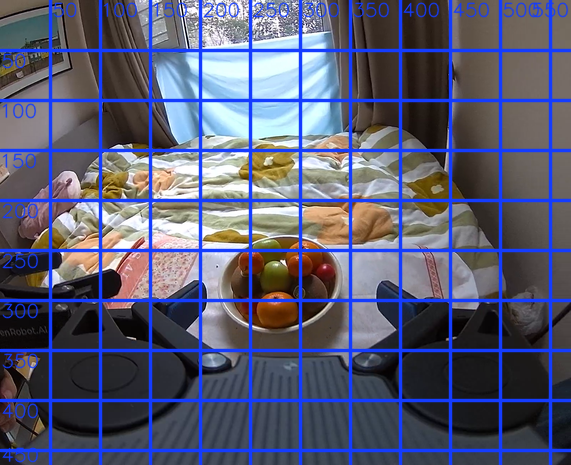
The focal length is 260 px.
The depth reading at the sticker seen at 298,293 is 38 centimetres.
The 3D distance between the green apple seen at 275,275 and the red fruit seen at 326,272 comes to 8 centimetres.
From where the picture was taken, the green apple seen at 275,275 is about 40 centimetres away.
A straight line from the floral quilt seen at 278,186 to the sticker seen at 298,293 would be 68 centimetres long.
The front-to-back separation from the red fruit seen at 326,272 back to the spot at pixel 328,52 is 89 centimetres.
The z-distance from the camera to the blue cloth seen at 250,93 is 152 centimetres.
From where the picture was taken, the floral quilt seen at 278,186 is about 102 centimetres away.
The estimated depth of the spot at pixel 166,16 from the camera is 121 centimetres.
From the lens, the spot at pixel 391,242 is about 75 centimetres away.
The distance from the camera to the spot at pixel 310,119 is 157 centimetres.
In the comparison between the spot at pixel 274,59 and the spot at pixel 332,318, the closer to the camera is the spot at pixel 332,318.
